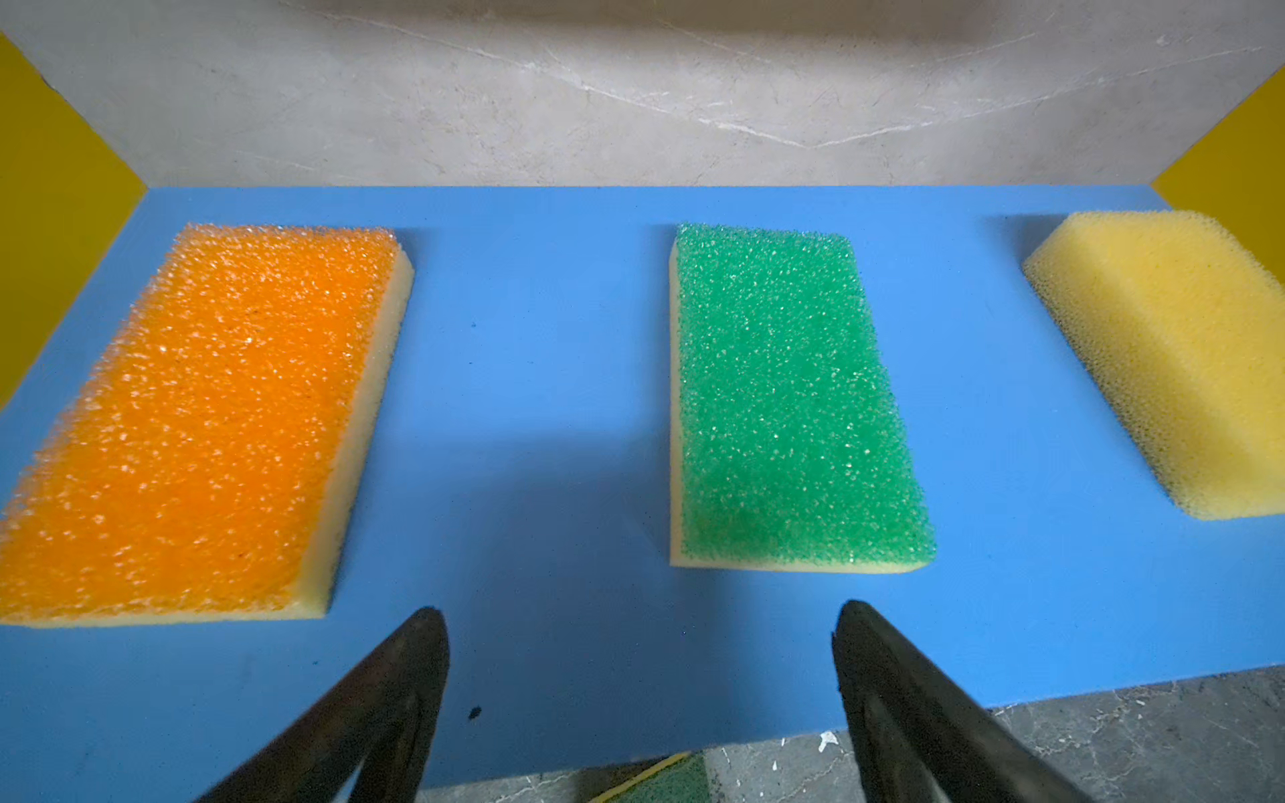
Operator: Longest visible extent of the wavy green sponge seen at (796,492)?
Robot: That's around 11.3 centimetres.
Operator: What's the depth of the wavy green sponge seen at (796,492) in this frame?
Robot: Estimated at 12.3 centimetres.
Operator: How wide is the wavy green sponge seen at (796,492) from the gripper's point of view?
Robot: Around 6.8 centimetres across.
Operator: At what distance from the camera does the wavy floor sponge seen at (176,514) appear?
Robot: Depth: 11.1 centimetres.
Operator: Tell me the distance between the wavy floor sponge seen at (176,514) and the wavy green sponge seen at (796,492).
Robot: roughly 15.8 centimetres
